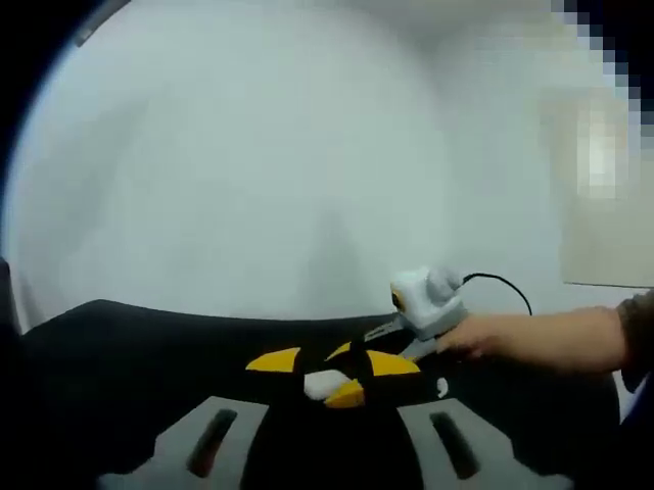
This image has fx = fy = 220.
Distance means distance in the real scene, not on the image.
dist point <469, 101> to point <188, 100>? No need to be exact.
approx 109cm
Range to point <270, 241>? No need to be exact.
Looks like 52cm.
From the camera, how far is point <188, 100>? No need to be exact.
39cm or so.
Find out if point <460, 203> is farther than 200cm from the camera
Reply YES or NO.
NO
